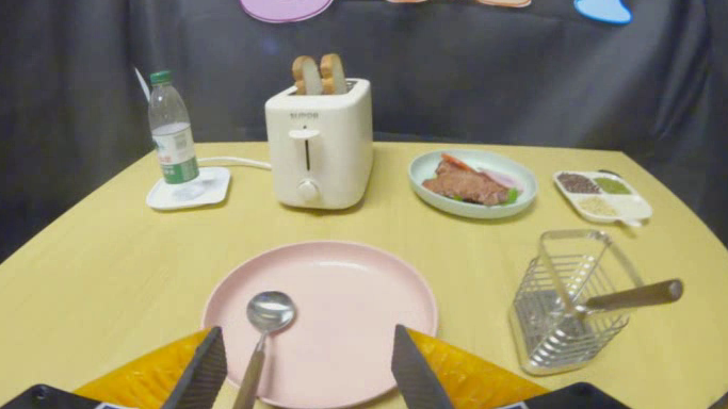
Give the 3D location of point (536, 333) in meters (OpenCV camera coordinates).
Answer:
(0.147, 0.122, 0.247)

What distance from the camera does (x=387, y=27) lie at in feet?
2.306

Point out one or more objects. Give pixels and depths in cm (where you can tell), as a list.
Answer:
- pale wooden worktop (91,279): 32.7 cm
- small divided tray (601,196): 48.3 cm
- fork (633,295)
- wire cutlery holder (564,300)
- water bottle (172,141)
- pink plate (357,311): 31.7 cm

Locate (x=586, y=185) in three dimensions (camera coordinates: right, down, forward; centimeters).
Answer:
(38.8, -3.4, 51.5)

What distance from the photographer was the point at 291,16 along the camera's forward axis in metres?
0.706

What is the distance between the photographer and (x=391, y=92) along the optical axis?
2.583 ft

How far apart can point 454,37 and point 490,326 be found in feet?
2.267

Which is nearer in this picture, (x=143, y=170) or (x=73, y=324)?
(x=73, y=324)

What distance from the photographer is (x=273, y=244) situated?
42.7 centimetres

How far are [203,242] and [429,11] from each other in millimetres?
710

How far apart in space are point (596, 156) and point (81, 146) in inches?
49.94

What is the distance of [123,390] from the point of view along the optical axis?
74 mm

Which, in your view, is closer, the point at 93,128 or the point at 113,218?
the point at 113,218

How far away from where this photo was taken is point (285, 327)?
295 millimetres

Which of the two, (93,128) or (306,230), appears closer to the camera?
(306,230)

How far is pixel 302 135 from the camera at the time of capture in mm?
414

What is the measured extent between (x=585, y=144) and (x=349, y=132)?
2.162ft

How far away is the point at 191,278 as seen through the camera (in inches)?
13.97
